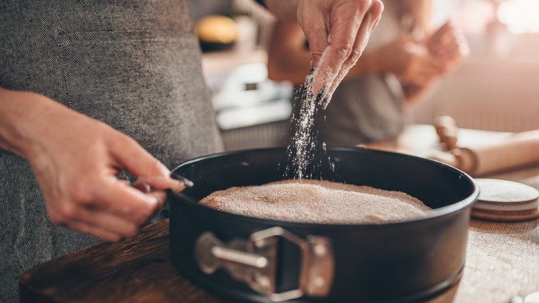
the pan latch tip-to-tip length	10.0 cm.
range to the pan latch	39.6 cm.
